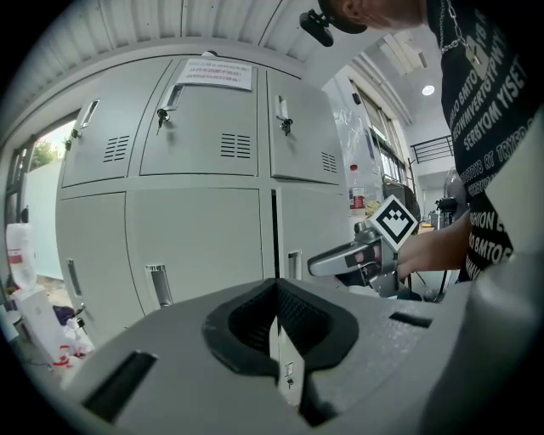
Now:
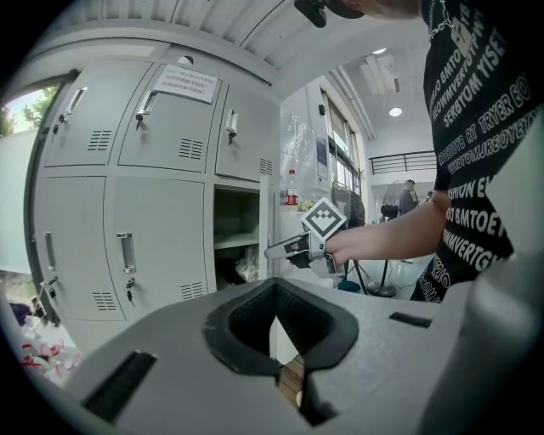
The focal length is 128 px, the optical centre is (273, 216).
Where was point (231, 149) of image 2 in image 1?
[288, 142]
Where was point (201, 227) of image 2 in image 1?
[260, 250]
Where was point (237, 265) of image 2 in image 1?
hidden
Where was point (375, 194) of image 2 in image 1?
[422, 185]
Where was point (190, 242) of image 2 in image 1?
[246, 271]
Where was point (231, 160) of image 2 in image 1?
[290, 156]
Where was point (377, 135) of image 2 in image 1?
[414, 119]
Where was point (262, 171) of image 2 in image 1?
[325, 168]
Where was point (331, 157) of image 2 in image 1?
[375, 149]
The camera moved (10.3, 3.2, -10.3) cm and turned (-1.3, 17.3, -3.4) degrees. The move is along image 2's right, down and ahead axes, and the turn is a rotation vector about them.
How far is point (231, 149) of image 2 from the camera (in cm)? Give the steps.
Match in image 1: (288, 142)
Lens distortion: too large to triangulate
Depth by eye ≈ 41.5 cm
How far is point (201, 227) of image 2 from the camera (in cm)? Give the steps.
Match in image 1: (260, 250)
Lens distortion: small
Corrected for the turn = (260, 250) rotated by (1.3, -17.3, 3.4) degrees = (216, 247)
Shift in y = 247 - 227 = 20 px
Pixels from centre = 247 - 216 = 31 px
Depth = (focal length × move down - pixels from centre × move ahead) / shift = (128 × 3.2 - 31 × (-10.3)) / 20 = (409.6 - (-319.3)) / 20 = 728.9 / 20 = 36.4 cm
